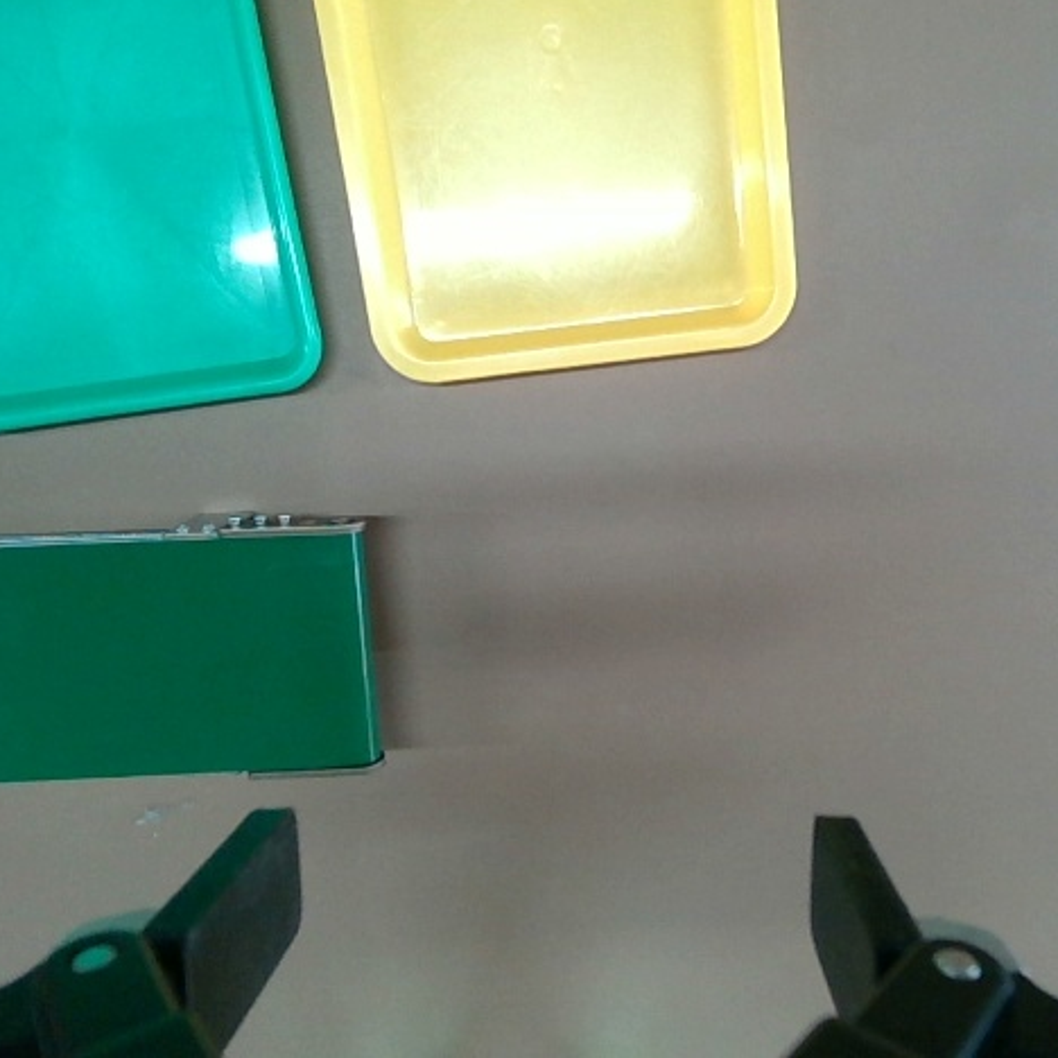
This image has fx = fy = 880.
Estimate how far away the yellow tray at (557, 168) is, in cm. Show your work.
True span ≈ 26.1 cm
Edges: (347, 180), (784, 150)
Span in the image = √((784 − 347)² + (180 − 150)²) = 438 px
Distance from the camera = focal length × true span / span in the image = 880 × 26.1 / 438 = 52.4 cm
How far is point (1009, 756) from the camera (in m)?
0.651
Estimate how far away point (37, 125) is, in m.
0.518
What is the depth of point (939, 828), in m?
0.660
